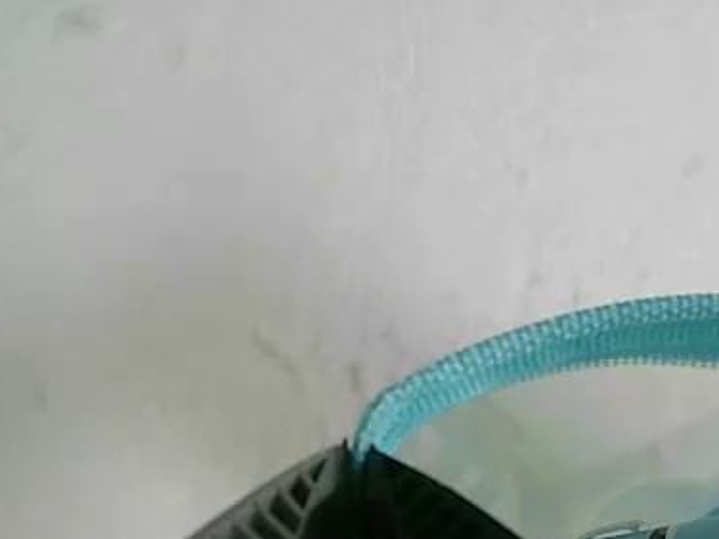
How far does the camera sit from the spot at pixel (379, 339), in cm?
30.0 centimetres.
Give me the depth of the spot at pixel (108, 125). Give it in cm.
31.4 centimetres.
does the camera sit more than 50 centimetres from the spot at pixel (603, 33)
Nope.
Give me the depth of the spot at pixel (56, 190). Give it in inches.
12.2 inches.
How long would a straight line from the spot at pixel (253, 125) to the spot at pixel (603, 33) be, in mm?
132 millimetres.
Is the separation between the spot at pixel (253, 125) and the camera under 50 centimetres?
Yep.
